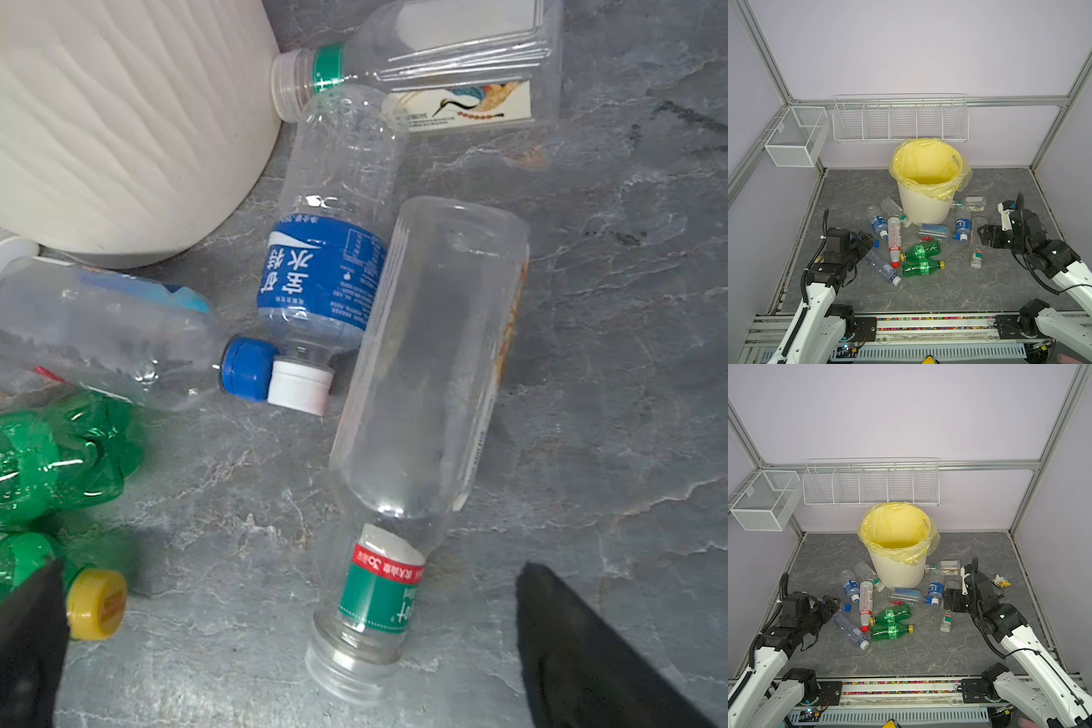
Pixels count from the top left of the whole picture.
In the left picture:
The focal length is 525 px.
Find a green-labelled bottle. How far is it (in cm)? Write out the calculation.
Pixel: (416, 380)
Opposite edges: (337, 431), (476, 469)
Size in the image = sqrt((476 - 337)^2 + (469 - 431)^2) = 144 px
Actual size: about 5.9 cm
Distance from the camera = focal length * actual size / size in the image = 525 * 5.9 / 144 = 21.5 cm
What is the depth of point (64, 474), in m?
0.277
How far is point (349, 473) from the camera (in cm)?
22.5
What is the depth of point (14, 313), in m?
0.303
